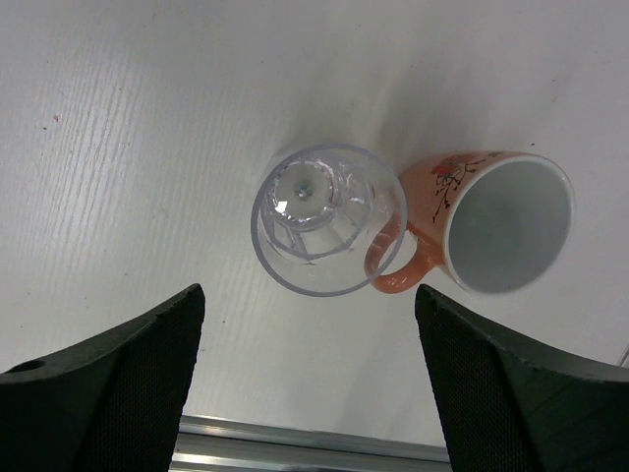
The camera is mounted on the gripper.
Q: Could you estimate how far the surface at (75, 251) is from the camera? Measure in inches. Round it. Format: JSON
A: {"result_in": 10}
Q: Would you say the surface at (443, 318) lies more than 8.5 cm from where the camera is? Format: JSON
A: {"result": true}
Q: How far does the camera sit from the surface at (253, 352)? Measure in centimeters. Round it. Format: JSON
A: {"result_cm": 32}
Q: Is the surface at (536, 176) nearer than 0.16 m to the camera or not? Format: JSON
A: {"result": false}
